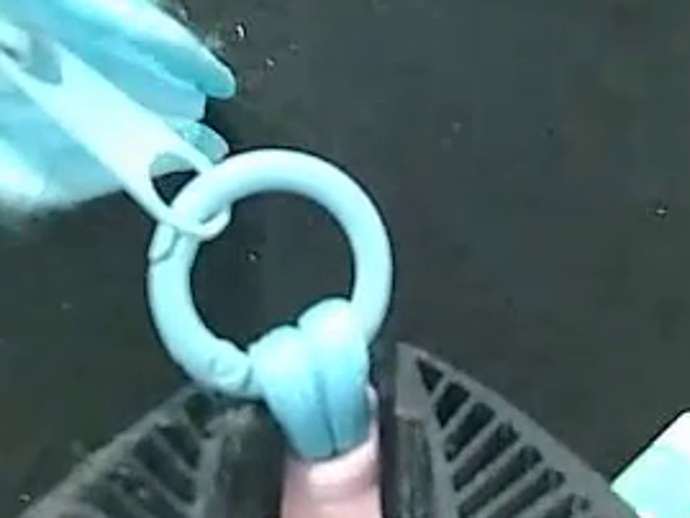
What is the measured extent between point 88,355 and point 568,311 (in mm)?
106

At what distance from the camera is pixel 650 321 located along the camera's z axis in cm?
26.7

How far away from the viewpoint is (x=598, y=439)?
25.1 centimetres

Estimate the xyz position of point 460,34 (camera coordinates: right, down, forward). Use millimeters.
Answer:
(30, -58, 297)

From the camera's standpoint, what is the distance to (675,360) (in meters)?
0.263

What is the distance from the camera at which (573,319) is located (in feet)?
0.869

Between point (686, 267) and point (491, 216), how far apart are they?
4.8cm

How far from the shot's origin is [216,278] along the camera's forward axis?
0.853 feet

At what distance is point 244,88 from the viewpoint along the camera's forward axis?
0.283 metres

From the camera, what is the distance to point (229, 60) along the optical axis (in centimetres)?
28.6

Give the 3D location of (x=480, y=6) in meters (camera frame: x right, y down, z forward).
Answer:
(0.036, -0.067, 0.302)

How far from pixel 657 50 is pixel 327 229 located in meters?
0.105

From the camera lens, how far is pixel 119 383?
247mm

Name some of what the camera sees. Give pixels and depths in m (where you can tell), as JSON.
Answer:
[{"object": "blue plastic pull ring", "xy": [265, 267]}, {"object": "white-capped teal marker", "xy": [681, 470], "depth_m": 0.235}]

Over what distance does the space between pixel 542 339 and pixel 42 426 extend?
10.9 centimetres
